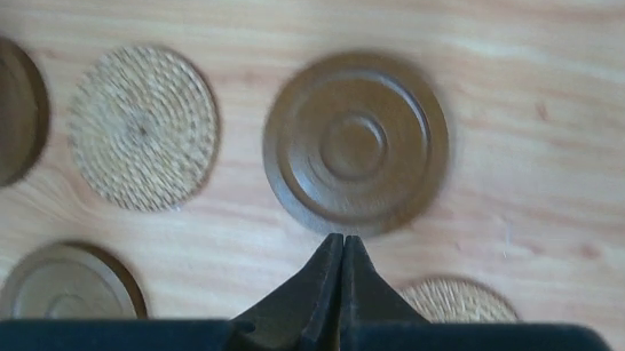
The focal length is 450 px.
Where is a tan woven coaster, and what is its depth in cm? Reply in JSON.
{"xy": [143, 125], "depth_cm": 28.5}
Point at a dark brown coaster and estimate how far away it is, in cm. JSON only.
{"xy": [355, 148], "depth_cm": 26.2}
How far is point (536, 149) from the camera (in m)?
0.252
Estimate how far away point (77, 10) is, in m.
0.293
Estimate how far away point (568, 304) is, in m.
0.256
